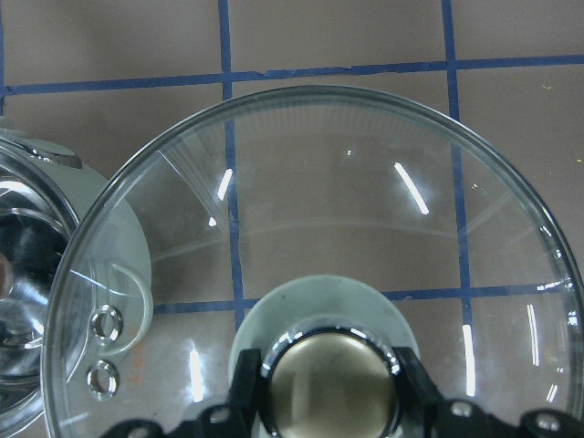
What's the camera depth reading for point (335, 391) in mm? Return JSON.
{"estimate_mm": 132}
Could you check which is nearer to the camera, point (494, 95) or point (106, 233)? Return JSON.
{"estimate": "point (106, 233)"}
What's the z-distance of point (97, 328) from the camera in mm? Return JSON.
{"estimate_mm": 204}
How much depth separates point (75, 198) from point (325, 50) in mm? Return JSON.
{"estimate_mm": 113}
What is the distance between the camera and point (207, 259) in mm? Return JSON.
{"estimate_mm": 435}
